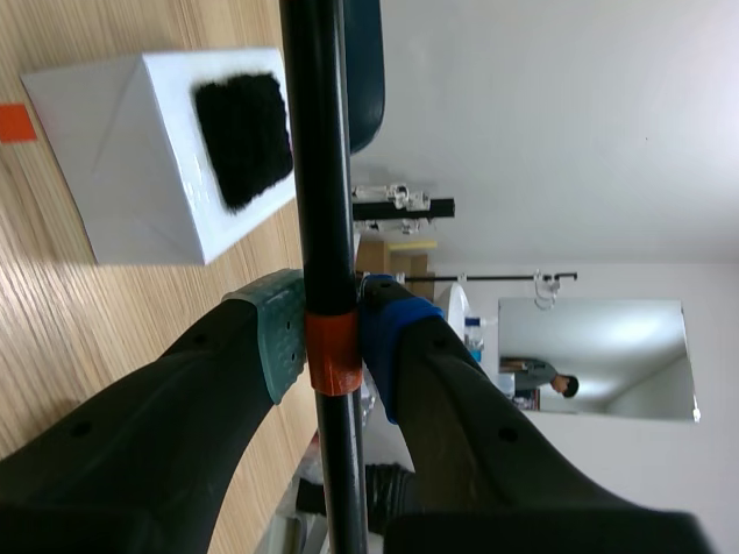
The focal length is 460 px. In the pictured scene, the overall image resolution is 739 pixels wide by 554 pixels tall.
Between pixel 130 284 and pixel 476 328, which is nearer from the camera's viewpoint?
pixel 130 284

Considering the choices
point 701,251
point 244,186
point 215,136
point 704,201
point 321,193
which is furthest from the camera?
point 701,251

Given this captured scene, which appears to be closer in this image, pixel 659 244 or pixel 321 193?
pixel 321 193

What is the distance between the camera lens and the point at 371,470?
2093 millimetres

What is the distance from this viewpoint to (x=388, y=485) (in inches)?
78.09

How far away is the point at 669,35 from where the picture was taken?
1.241 m

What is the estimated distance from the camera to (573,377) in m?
2.286

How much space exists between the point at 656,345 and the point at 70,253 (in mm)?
2557

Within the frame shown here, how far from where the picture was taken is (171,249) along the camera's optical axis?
0.852ft

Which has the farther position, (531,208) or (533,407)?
(533,407)

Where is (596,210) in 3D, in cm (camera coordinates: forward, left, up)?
(199.7, -100.9, 29.8)

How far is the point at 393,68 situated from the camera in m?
1.449

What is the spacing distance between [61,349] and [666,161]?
197.4 cm

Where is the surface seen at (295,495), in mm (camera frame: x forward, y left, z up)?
(2220, 364, -1067)

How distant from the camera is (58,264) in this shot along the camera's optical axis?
25.7 cm

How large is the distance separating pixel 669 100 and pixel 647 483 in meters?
1.637

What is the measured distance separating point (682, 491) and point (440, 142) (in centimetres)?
185.2

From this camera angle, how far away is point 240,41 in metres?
0.428

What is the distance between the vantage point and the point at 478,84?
1467 millimetres

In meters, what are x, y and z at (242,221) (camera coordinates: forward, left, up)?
(0.290, 0.080, 0.035)

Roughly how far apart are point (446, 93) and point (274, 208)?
1358 mm

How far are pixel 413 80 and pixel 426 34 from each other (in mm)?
170

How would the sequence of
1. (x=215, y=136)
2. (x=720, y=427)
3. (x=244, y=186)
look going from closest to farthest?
(x=215, y=136) → (x=244, y=186) → (x=720, y=427)
